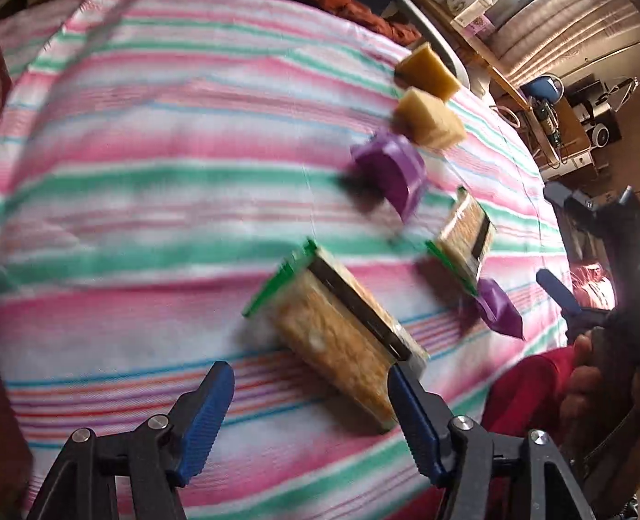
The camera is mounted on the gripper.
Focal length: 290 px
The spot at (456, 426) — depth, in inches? 2.7 inches
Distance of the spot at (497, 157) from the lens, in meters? 0.405 meters
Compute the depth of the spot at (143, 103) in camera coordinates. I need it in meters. 0.144 meters
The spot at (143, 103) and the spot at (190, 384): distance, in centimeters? 18.0 centimeters
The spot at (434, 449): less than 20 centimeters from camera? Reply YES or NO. YES
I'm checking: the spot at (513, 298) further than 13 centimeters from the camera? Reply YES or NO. YES
